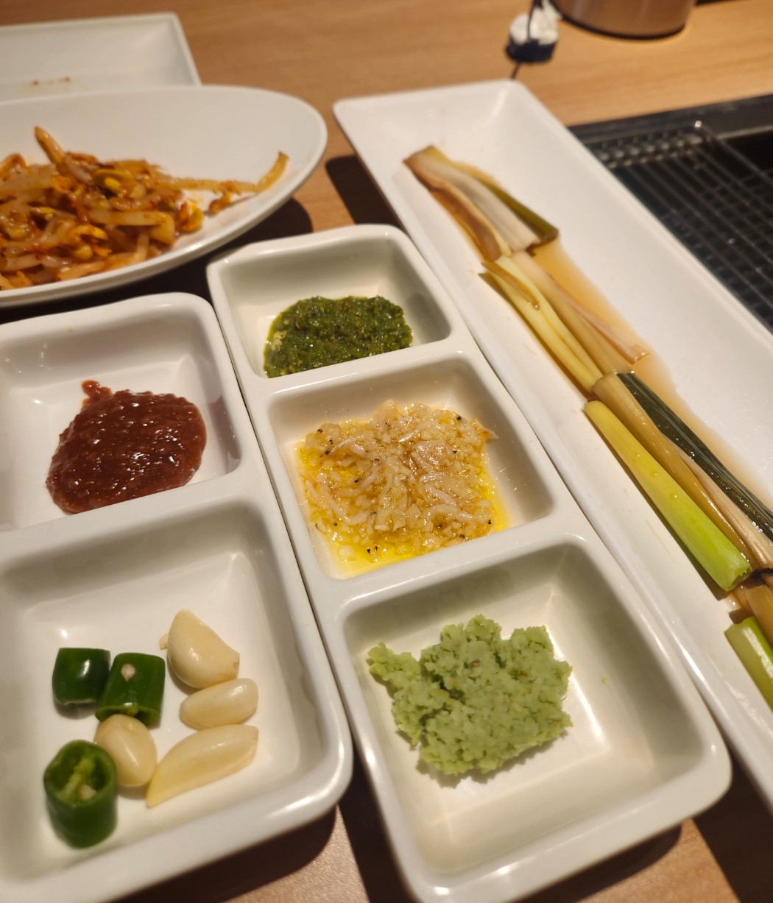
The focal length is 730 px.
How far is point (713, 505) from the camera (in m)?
0.192
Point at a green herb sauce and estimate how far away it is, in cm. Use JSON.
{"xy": [333, 333], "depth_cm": 22.4}
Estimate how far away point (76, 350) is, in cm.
21.3
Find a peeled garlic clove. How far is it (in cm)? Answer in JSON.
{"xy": [202, 760], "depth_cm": 15.3}
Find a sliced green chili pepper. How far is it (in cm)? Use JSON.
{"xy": [82, 792], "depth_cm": 14.2}
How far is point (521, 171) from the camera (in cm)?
29.2
